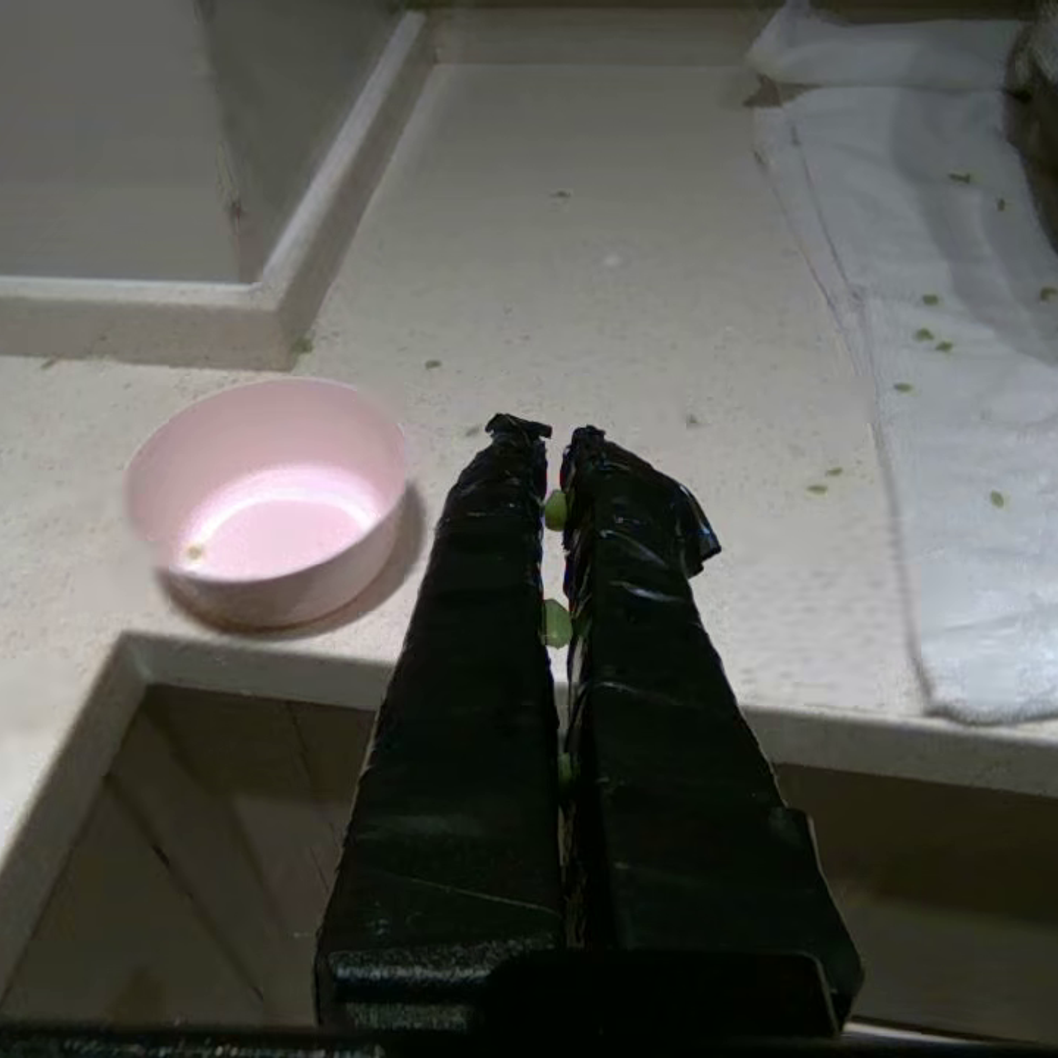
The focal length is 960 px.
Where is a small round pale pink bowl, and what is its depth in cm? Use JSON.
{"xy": [265, 479], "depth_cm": 45.7}
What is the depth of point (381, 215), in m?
0.62
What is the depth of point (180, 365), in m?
0.52
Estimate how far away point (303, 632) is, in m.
0.40
